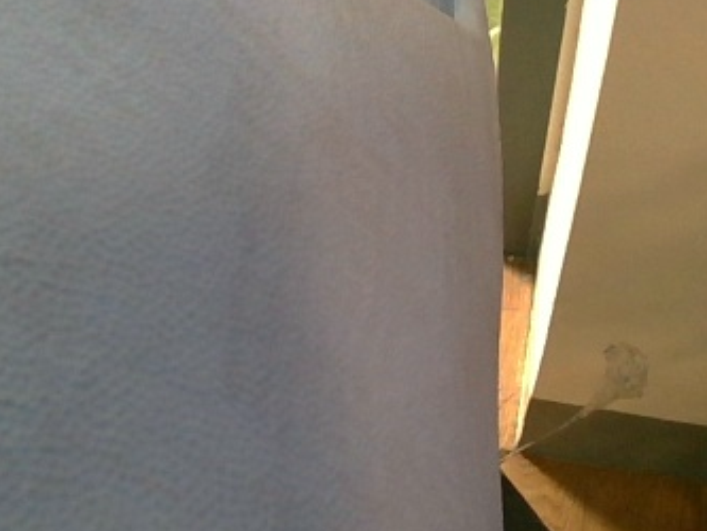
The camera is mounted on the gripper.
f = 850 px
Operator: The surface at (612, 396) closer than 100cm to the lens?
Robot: Yes.
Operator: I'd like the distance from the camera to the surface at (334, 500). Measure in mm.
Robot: 64mm.
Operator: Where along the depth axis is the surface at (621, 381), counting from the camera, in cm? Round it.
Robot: 71cm.
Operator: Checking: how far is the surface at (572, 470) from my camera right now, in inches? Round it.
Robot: 28in.
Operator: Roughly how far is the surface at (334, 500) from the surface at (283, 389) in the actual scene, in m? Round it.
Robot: 0.01m.
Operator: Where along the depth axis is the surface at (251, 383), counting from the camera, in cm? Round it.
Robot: 6cm.
